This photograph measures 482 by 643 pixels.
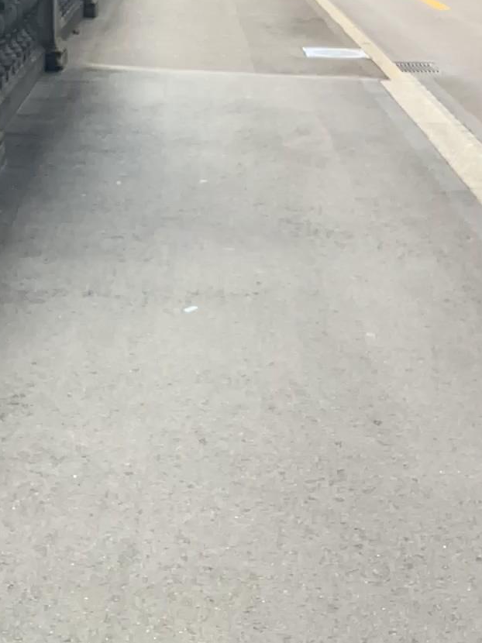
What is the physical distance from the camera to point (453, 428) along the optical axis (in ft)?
11.4

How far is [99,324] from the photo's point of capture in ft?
13.2

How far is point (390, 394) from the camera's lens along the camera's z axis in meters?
3.65

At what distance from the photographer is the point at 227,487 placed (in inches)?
121

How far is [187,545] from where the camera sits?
2.82 meters

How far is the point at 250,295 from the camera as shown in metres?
4.29

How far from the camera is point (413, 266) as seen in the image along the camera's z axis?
4.61 meters

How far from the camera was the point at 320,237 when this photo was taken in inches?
191

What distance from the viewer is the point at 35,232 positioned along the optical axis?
16.0 feet
